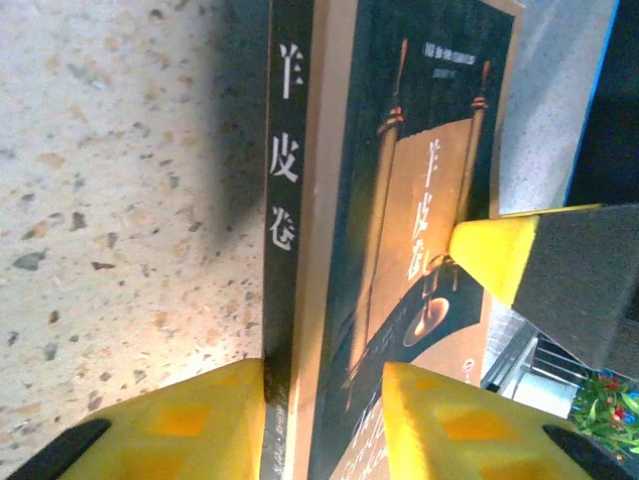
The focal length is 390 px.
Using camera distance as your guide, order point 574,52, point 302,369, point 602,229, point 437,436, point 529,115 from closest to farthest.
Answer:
1. point 437,436
2. point 302,369
3. point 602,229
4. point 529,115
5. point 574,52

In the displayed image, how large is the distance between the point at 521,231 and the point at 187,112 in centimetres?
11.9

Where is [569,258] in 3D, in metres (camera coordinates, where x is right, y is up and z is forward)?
(0.087, -0.006, 0.134)

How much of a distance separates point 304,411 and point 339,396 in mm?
20

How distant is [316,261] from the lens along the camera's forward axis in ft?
0.274

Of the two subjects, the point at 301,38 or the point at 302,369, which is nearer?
the point at 301,38

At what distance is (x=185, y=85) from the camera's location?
0.078 meters

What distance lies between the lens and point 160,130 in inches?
3.04

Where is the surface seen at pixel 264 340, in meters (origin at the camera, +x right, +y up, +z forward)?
(-0.012, -0.023, 0.089)

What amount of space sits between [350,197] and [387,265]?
0.123 feet

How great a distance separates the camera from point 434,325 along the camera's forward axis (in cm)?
17.1

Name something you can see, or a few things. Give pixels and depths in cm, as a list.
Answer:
- book (401, 199): 11.8 cm

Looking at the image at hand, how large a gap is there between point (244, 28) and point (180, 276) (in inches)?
2.23

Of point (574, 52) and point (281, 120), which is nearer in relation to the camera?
point (281, 120)

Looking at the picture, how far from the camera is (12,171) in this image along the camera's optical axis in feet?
0.201

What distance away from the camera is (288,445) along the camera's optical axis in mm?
95

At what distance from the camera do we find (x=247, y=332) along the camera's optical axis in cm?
11.1

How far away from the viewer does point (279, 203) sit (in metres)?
0.077
